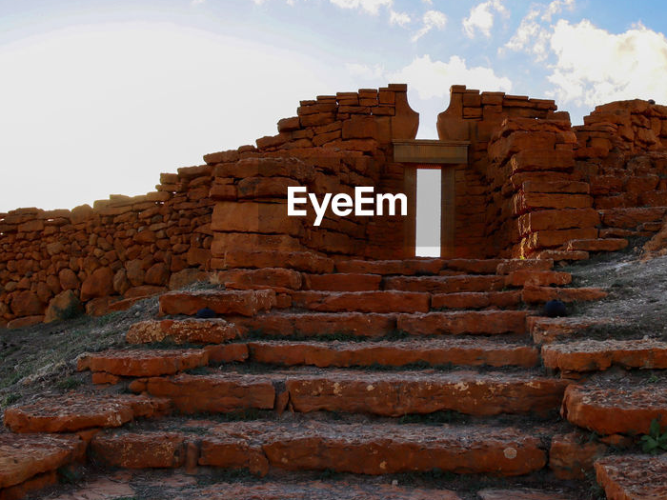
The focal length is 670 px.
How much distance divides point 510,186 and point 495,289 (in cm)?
332

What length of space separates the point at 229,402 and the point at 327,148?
7704mm

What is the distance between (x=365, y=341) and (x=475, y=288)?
1.81m

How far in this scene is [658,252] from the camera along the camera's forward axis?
22.1 ft

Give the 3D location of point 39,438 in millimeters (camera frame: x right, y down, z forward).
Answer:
(-1602, 1037, 4133)

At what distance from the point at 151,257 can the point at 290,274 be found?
5.94m

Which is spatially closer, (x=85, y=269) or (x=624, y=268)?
(x=624, y=268)

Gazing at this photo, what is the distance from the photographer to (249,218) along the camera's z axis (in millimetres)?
8090

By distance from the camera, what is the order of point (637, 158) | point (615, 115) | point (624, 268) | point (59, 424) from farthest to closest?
1. point (615, 115)
2. point (637, 158)
3. point (624, 268)
4. point (59, 424)

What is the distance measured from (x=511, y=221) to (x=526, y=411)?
5.96 metres

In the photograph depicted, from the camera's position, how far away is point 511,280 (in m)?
6.56

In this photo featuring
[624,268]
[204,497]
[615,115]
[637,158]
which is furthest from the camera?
[615,115]

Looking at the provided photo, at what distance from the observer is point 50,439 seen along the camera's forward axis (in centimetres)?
410

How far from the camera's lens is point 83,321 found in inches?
478

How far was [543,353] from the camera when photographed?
446cm

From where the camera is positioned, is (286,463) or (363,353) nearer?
(286,463)

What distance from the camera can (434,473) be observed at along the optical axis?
365 centimetres

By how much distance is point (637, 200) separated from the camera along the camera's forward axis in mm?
8723

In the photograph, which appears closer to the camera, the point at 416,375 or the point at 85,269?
the point at 416,375

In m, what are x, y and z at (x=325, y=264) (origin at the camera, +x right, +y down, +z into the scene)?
(-0.07, 0.15, 7.49)

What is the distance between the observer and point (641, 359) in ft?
13.2

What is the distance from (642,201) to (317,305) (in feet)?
16.8

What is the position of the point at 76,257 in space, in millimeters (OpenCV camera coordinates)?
(-4411, 97, 12660)
